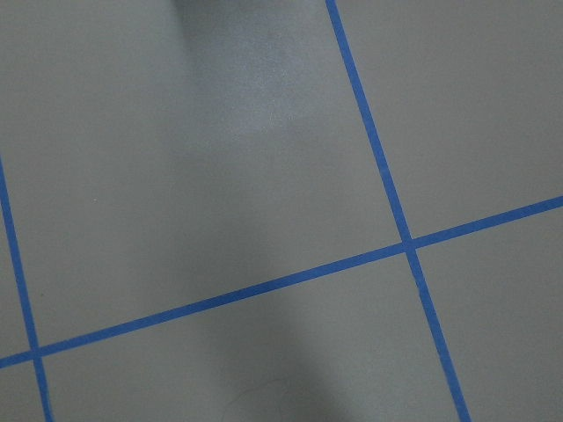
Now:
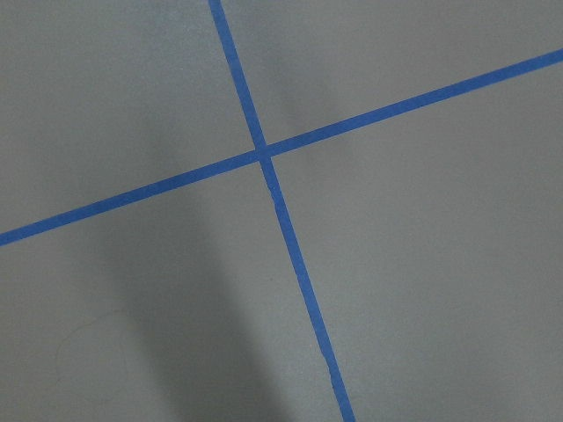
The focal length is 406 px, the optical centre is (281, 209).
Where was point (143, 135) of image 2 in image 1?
[307, 228]
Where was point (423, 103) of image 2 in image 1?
[550, 206]
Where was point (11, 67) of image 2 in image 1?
[202, 171]
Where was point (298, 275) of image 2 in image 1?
[440, 355]
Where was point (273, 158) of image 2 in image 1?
[417, 250]
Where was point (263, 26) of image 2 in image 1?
[409, 141]
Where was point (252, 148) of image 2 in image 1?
[400, 241]
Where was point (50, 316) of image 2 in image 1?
[220, 382]
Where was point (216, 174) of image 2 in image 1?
[368, 263]
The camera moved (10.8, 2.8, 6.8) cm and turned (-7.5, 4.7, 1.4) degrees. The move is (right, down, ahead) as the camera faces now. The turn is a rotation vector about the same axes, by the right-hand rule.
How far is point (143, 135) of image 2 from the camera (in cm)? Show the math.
In image 1: (307, 228)
Lens distortion: small
Corrected for the turn = (307, 228) rotated by (7.5, -4.7, -1.4) degrees = (273, 175)
Parallax in x = 273 − 143 = 130 px
Pixels from centre = 273 − 281 = -8 px
Depth = (focal length × move right − pixels from centre × move ahead) ÷ parallax = (406 × 10.8 − (-8) × 6.8) ÷ 130 = (4384.8 − (-54.4)) ÷ 130 = 4439.2 ÷ 130 = 34.1 cm
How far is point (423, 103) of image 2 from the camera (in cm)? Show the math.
In image 1: (550, 206)
Lens distortion: small
Corrected for the turn = (550, 206) rotated by (7.5, -4.7, -1.4) degrees = (506, 148)
Parallax in x = 506 − 423 = 83 px
Pixels from centre = 506 − 281 = 225 px
Depth = (focal length × move right − pixels from centre × move ahead) ÷ parallax = (406 × 10.8 − 225 × 6.8) ÷ 83 = (4384.8 − 1530) ÷ 83 = 2854.8 ÷ 83 = 34.4 cm
